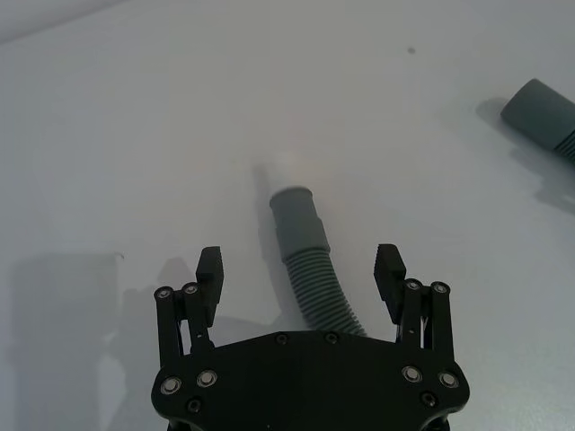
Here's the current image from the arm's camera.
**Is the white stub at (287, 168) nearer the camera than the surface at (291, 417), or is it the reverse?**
The surface at (291, 417).

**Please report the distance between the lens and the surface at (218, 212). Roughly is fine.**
Around 22 centimeters.

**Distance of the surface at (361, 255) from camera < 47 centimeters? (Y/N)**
Y.

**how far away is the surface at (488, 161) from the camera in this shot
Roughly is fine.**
Around 24 centimeters.

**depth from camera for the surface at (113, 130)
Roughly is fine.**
Around 23 centimeters.

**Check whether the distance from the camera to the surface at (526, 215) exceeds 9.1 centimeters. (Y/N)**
Y.

